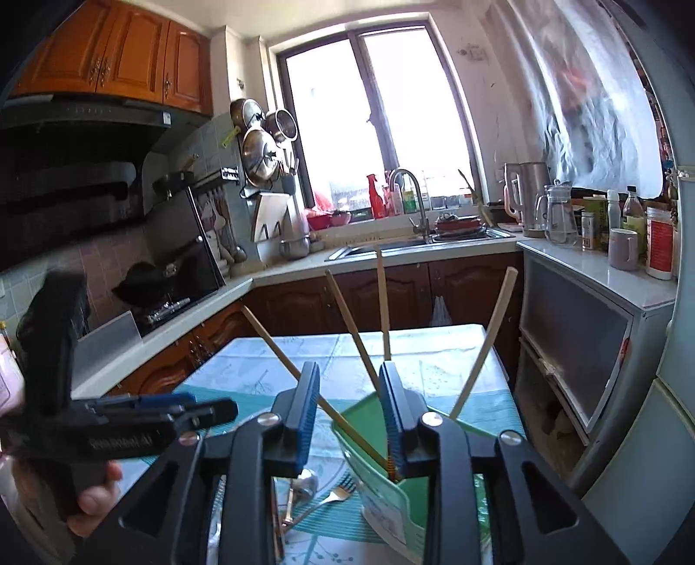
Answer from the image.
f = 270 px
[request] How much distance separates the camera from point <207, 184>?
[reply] It's about 109.3 cm away.
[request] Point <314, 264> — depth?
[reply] The camera is 110.3 cm from point <314, 264>.
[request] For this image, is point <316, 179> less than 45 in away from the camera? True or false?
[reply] False.
